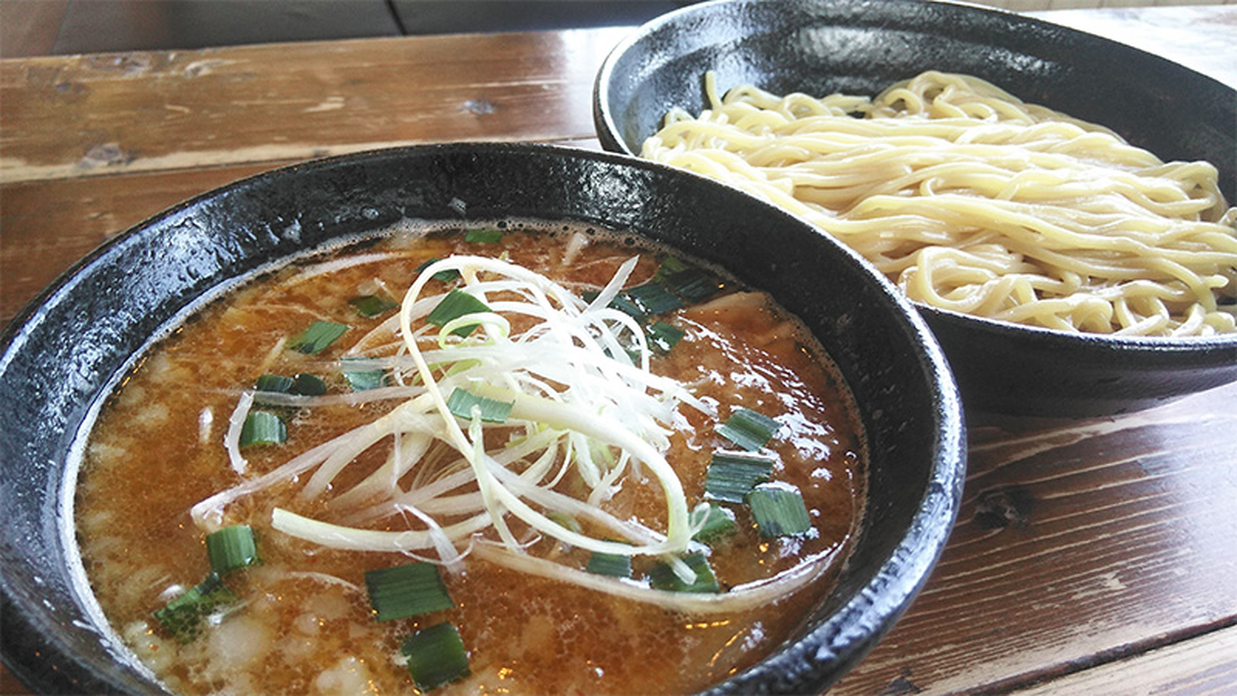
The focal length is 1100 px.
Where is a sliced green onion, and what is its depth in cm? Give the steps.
Location: (407, 591)
Edge pixels: (370, 591), (446, 590)
Apparent span = √((446 - 370)² + (591 - 590)²) = 76 px
Real span ≈ 1.2 cm
Depth = focal length × real span / apparent span = 1100 × 1.2 / 76 = 17.4 cm
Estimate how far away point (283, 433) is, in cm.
20.9
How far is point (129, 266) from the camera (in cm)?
21.9
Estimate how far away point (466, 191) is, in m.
0.26
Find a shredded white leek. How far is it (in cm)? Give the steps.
Location: (512, 455)
Edge pixels: (234, 418), (818, 566)
Apparent span = √((818 - 234)² + (566 - 418)²) = 602 px
Real span ≈ 10.8 cm
Depth = focal length × real span / apparent span = 1100 × 10.8 / 602 = 19.7 cm
